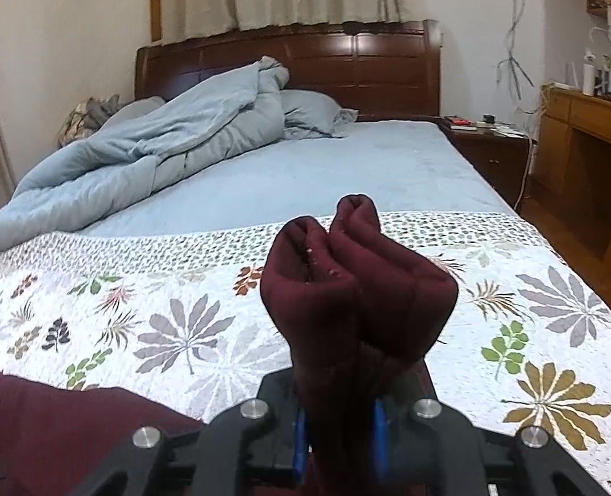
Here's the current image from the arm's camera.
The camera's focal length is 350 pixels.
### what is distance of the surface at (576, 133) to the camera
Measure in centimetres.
139.1 centimetres

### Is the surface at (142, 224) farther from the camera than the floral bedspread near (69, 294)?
Yep

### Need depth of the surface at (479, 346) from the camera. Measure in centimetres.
37.7 centimetres

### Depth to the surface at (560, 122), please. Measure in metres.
1.492 metres

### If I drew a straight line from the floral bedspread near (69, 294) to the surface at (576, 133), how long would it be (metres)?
2.198 metres

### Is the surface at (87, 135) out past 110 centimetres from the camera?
Yep

